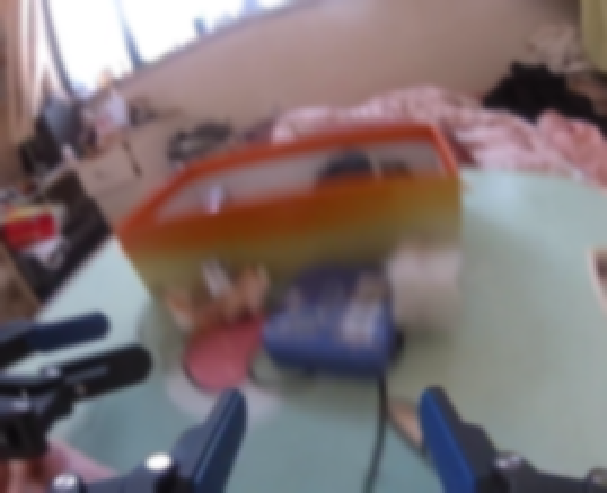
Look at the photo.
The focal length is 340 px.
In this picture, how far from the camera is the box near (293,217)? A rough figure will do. 8 in.
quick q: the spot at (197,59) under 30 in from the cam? No.
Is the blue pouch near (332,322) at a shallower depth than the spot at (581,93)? Yes.
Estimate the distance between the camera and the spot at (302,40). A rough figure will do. 48 in.
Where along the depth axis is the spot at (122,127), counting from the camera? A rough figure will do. 50 in.
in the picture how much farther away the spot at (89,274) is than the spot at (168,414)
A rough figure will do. 8 in.
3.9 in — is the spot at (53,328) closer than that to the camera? No.
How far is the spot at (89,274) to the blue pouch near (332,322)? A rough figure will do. 14 in.
